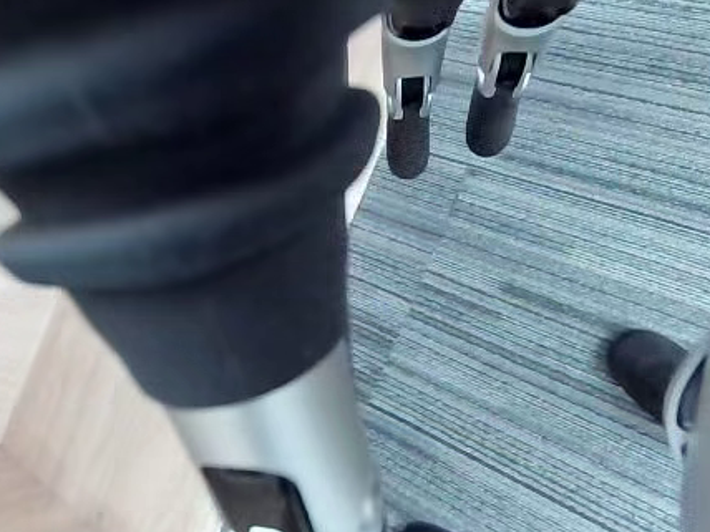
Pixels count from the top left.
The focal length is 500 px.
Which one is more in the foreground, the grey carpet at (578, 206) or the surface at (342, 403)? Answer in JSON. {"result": "surface at (342, 403)"}
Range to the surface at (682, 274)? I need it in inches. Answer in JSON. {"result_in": 21.0}
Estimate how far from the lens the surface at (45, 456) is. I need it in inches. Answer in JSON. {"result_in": 25.5}
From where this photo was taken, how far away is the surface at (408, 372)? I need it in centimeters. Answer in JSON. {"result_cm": 60.3}
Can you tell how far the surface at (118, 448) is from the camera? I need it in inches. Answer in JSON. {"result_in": 24.2}
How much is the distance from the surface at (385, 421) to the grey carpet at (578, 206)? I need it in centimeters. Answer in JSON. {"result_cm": 32.6}
